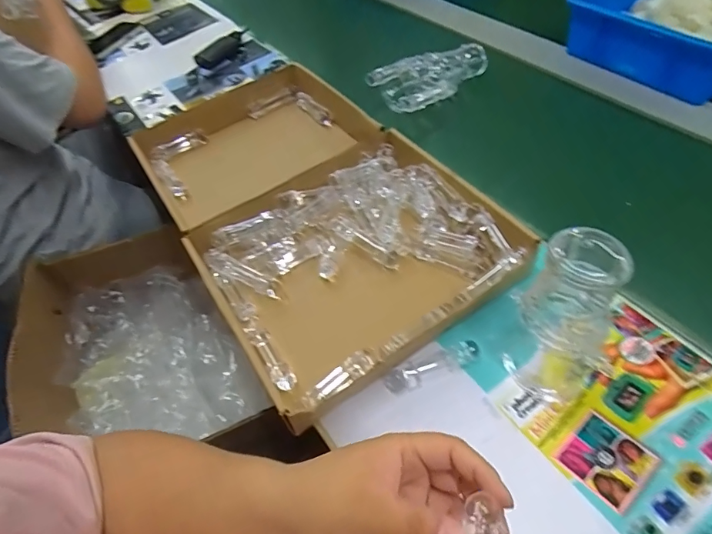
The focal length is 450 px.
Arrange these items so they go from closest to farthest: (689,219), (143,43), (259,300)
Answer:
1. (259,300)
2. (689,219)
3. (143,43)

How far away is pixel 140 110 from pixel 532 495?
91.1 centimetres

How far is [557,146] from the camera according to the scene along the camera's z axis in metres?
0.744

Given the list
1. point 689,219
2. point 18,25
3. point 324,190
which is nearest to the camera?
point 324,190

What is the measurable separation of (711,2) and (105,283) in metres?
1.155

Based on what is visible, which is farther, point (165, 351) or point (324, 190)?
point (165, 351)

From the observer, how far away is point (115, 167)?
1.089m

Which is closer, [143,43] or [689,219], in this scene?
[689,219]

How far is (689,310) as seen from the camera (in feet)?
2.664

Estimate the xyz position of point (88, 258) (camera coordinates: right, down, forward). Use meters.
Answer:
(-0.475, -0.016, 0.804)

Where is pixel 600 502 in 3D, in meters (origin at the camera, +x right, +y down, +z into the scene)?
(0.199, 0.193, 0.369)

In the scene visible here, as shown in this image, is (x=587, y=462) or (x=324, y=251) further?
(x=324, y=251)

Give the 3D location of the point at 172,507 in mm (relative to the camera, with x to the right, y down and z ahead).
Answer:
(-119, 156, 294)

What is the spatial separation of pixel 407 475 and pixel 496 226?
32.6 cm

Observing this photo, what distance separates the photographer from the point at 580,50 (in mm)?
765

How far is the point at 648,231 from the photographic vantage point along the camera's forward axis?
31.87 inches

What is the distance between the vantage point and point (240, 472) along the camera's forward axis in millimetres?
298

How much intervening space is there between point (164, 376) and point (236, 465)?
19.93 inches

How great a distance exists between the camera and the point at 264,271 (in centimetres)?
55.3

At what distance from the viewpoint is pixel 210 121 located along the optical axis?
758mm

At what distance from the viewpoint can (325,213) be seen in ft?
1.923

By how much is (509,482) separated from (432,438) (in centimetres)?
16.7

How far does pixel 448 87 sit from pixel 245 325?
500 millimetres
